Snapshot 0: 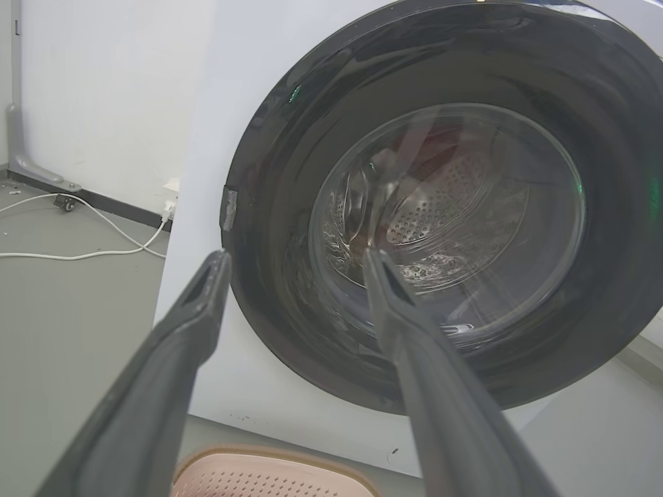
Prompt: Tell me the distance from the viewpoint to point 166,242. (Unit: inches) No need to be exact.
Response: ~41 in

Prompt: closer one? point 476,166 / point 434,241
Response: point 476,166

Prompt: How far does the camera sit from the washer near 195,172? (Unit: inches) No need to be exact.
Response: ~15 in

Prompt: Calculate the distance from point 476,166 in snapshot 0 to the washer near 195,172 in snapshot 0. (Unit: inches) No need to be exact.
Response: ~13 in

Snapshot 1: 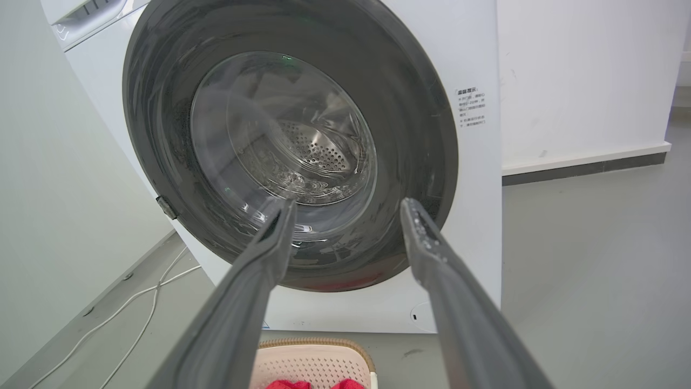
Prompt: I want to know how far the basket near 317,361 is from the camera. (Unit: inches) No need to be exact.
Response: ~21 in

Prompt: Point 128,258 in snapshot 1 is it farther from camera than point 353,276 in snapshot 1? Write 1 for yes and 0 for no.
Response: 1

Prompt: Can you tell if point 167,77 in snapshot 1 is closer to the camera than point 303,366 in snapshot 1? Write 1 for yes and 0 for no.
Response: 1

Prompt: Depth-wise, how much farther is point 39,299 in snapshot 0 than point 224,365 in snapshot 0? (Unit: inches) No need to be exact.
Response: ~7 in

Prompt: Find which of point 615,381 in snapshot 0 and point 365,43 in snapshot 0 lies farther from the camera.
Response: point 615,381 in snapshot 0

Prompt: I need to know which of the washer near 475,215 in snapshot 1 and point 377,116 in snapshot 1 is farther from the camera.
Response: the washer near 475,215 in snapshot 1

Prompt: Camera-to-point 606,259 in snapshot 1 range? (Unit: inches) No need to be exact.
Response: ~25 in

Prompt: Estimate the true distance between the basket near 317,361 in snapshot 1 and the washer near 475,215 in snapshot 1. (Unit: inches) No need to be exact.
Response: ~16 in

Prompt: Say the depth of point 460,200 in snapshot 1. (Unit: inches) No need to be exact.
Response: ~15 in

